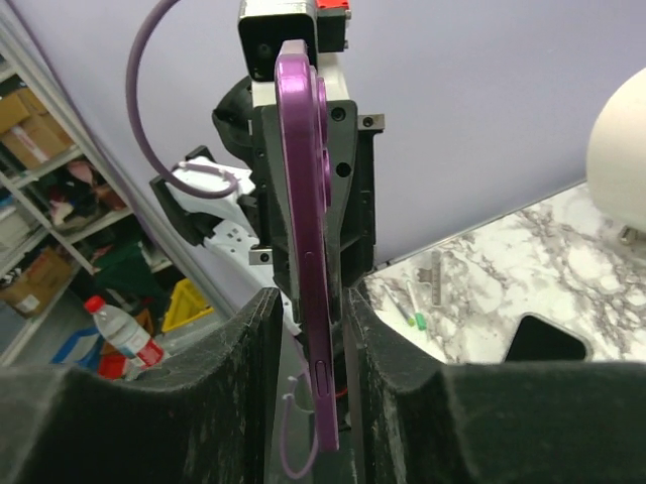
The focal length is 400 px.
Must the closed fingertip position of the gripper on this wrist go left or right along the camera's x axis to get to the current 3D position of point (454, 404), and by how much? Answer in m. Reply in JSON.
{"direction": "right", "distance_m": 0.016}

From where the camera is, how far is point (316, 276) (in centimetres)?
11.9

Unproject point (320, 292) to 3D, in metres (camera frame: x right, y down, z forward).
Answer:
(-0.002, 0.015, 0.123)

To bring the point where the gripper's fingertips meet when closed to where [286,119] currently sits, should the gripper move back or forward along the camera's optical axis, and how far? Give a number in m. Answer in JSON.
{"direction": "back", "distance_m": 0.052}

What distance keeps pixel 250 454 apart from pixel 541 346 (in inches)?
14.95

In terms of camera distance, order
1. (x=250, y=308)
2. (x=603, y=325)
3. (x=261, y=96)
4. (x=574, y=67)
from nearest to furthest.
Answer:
(x=250, y=308)
(x=261, y=96)
(x=603, y=325)
(x=574, y=67)

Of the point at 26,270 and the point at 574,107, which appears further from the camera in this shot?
the point at 26,270

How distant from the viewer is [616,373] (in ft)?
0.107

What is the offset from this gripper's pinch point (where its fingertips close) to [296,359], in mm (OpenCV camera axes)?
(-50, 194, 587)

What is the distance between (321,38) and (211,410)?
0.217 meters

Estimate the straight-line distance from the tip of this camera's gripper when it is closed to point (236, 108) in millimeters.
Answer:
198

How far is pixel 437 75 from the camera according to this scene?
697 millimetres

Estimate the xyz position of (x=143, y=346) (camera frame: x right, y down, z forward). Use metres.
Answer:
(-0.381, 0.212, 0.821)

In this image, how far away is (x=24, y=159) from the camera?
5.500 ft

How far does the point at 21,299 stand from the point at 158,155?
1.490m

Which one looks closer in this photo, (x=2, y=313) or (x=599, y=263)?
(x=599, y=263)

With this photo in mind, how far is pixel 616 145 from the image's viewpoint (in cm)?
50.6

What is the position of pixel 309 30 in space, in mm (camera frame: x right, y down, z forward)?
(-9, -115, 211)

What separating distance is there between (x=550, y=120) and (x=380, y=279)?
45.3cm

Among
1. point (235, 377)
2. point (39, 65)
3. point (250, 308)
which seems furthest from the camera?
point (39, 65)

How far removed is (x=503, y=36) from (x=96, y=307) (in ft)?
2.944

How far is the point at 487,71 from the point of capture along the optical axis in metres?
0.701

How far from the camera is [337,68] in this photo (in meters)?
0.236

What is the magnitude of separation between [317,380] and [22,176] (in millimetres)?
2097

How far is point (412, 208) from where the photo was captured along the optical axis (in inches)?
32.67

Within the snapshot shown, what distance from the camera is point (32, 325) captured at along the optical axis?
5.654 ft

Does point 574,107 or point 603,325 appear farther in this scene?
point 574,107
